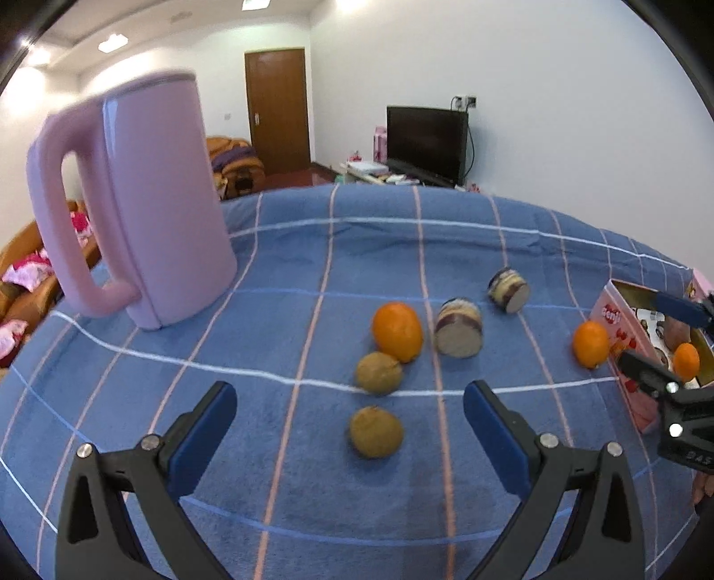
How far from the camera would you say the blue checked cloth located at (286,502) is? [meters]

I'd estimate 0.108 m.

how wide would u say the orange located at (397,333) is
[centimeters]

3.1 cm wide.

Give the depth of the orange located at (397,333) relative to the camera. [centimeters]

About 16.9 cm from the camera.

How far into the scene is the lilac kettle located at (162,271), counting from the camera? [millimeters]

About 185 mm from the camera.

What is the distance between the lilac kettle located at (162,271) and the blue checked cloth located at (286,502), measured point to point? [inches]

Approximately 7.6 in.

